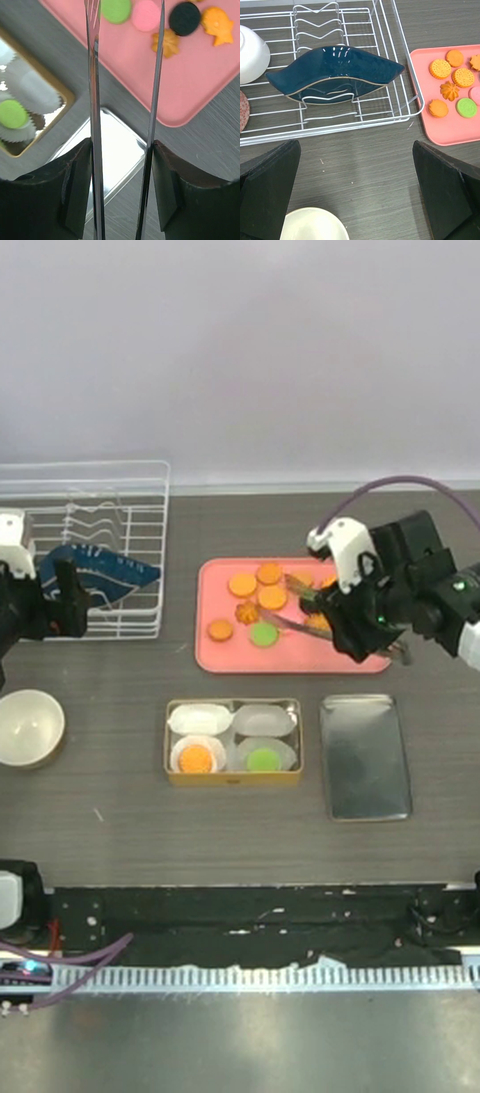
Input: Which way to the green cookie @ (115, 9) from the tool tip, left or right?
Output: left
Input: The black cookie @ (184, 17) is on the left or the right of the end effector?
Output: right
